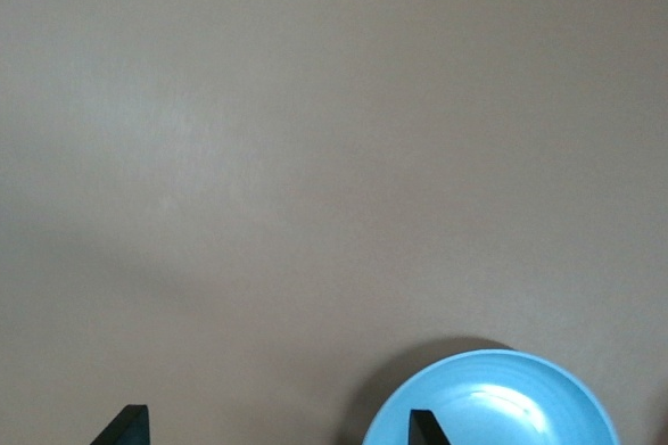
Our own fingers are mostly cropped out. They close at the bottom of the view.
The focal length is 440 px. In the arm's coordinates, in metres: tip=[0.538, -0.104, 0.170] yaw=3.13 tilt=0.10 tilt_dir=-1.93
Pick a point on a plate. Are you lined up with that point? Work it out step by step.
Plate: at (514, 414)
Going straight down, the gripper lands at: (286, 346)
Gap right in the image ≈ 0.175 m
Gap up in the image ≈ -0.057 m
Image right, in the arm's axes = (cos(yaw), sin(yaw)) = (cos(3.13), sin(3.13)) = (-1.000, 0.012)
Image up, in the arm's axes = (-sin(yaw), cos(yaw)) = (-0.012, -1.000)
Move = gap right · image right + gap up · image up = 0.175 · (-1.000, 0.012) + (-0.057) · (-0.012, -1.000) = (-0.174, 0.059) m
New position = tip + move = (0.538, -0.104) + (-0.174, 0.059) = (0.364, -0.045) m
Length of the move = √((-0.174)² + 0.059²) = 0.184 m
Lined up (within 0.02 m)? 0.184 ≥ 0.02, so no
